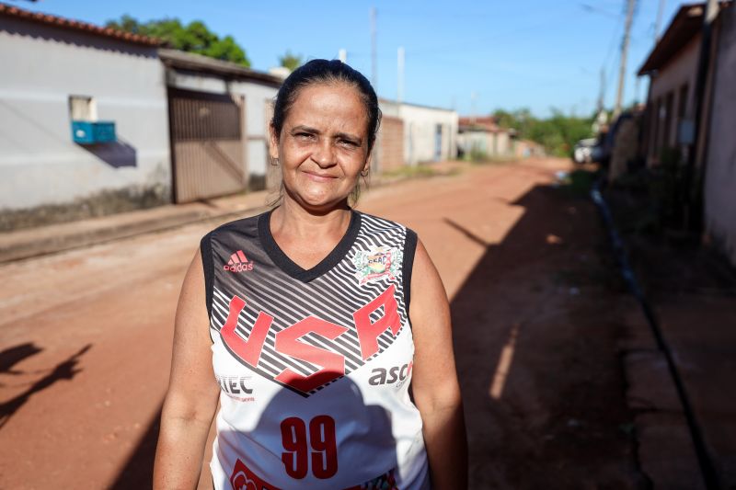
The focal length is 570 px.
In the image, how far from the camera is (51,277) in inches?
273

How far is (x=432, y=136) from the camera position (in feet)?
102

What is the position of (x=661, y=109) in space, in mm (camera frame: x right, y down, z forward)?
(7383, -3408, 14258)

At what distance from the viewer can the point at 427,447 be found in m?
1.60

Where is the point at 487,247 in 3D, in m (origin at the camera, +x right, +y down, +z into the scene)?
(1.87, 0.04, 8.88)

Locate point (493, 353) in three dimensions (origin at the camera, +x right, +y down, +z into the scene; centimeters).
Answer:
(104, 89, 466)

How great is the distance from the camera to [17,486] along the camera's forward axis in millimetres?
2877

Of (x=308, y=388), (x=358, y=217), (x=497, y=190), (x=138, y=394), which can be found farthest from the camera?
(x=497, y=190)

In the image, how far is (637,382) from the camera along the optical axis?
3967 millimetres

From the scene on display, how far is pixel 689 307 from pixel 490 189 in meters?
12.8

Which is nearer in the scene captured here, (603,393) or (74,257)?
(603,393)

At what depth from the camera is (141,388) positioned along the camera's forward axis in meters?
3.96

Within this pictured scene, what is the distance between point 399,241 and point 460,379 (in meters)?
2.83

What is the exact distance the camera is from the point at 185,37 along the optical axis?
27703mm

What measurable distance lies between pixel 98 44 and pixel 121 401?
867 centimetres

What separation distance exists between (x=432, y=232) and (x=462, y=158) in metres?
26.8

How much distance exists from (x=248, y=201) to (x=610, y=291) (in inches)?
370

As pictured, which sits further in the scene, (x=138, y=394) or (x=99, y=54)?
(x=99, y=54)

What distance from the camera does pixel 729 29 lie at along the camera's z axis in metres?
7.76

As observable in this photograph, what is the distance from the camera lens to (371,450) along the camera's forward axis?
144 cm

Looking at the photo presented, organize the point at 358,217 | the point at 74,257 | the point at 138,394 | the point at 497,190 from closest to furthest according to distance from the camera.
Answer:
the point at 358,217
the point at 138,394
the point at 74,257
the point at 497,190

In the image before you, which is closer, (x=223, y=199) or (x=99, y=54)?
(x=99, y=54)

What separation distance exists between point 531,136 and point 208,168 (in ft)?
139
